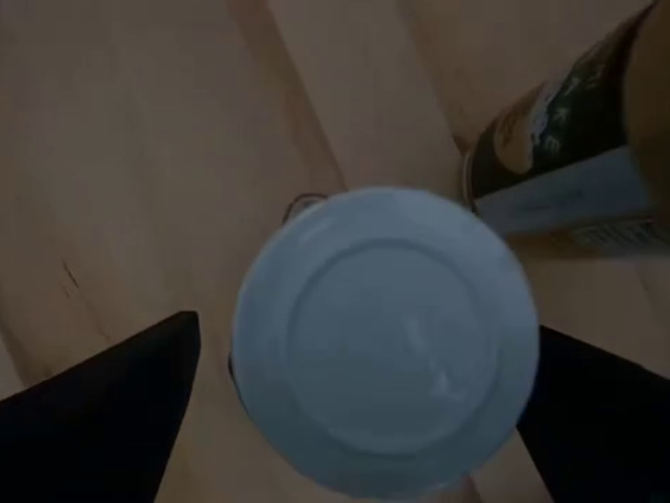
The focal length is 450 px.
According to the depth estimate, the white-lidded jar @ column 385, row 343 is 61 mm from the camera.
